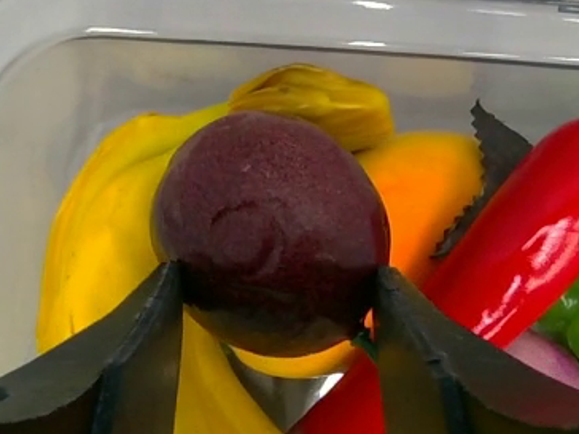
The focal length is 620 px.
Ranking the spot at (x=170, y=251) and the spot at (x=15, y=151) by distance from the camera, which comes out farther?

spot at (x=15, y=151)

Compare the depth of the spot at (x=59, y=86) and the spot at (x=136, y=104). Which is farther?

spot at (x=136, y=104)

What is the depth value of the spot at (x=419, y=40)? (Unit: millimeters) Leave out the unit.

164

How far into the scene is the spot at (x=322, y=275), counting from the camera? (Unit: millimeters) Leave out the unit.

136

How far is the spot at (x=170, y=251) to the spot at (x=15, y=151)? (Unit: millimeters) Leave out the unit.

63

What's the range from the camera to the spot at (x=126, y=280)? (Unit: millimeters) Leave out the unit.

173

